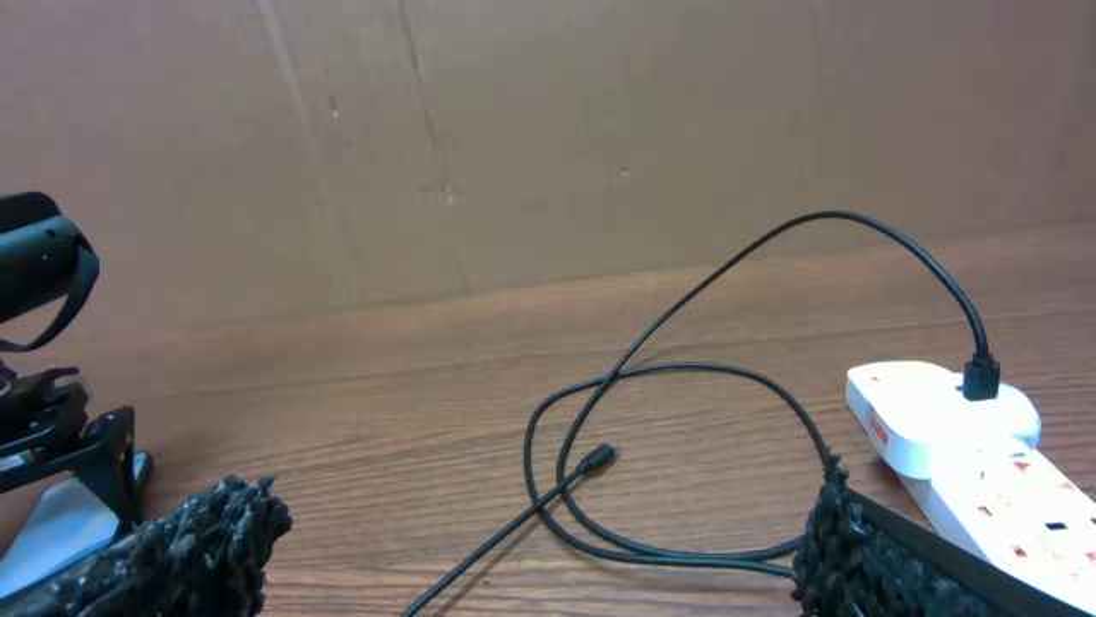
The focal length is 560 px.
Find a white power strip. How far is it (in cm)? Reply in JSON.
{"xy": [1006, 508], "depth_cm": 25.4}
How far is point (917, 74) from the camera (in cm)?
51.2
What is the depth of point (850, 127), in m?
0.538
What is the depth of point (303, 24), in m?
0.551
